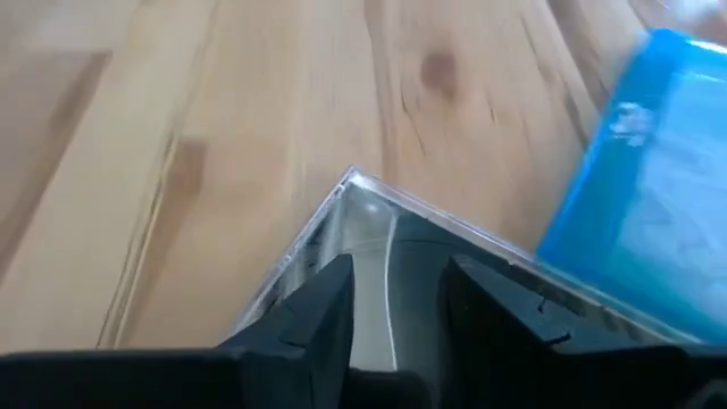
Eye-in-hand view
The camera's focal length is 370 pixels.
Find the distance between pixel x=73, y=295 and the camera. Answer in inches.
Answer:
I'd say 4.9 in.
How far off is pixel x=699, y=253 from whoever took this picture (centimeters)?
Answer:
Maybe 12.4 cm.
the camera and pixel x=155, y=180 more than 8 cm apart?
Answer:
yes
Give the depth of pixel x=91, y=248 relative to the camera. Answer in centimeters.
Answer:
About 13.4 cm.
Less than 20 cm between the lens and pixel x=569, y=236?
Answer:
yes
